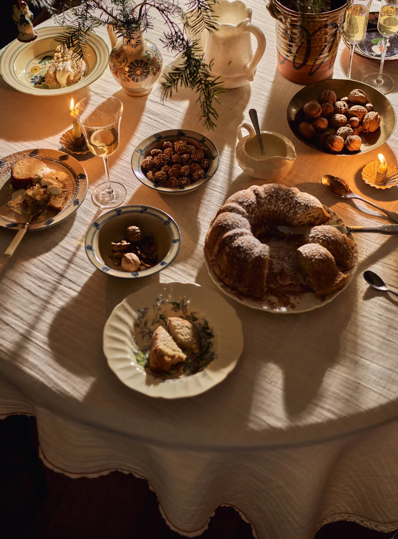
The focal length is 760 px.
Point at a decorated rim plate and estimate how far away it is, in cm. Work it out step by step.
Position in the image: (293, 300)
Endpoints: (232, 298), (356, 267)
Apparent size = √((356 − 232)² + (298 − 267)²) = 128 px
Actual size ≈ 21.9 cm
Distance = focal length × actual size / apparent size = 760 × 21.9 / 128 = 130.0 cm
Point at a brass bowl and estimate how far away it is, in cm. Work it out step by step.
Position in the image: (341, 92)
Endpoints: (289, 103), (395, 122)
Apparent size = √((395 − 289)² + (122 − 103)²) = 108 px
Actual size ≈ 22.3 cm
Distance = focal length × actual size / apparent size = 760 × 22.3 / 108 = 156.9 cm
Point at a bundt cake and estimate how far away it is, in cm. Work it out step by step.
Position in the image: (250, 225)
Endpoints: (216, 274), (296, 188)
Apparent size = √((296 − 216)² + (274 − 188)²) = 117 px
Actual size ≈ 20.8 cm
Distance = focal length × actual size / apparent size = 760 × 20.8 / 117 = 135.1 cm
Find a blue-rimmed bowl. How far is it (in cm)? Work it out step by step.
Position in the image: (116, 233)
Endpoints: (85, 244), (178, 231)
Apparent size = √((178 − 85)² + (244 − 231)²) = 94 px
Actual size ≈ 17.1 cm
Distance = focal length × actual size / apparent size = 760 × 17.1 / 94 = 138.3 cm
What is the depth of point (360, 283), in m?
1.36
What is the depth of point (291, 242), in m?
1.39
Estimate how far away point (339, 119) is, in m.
1.53
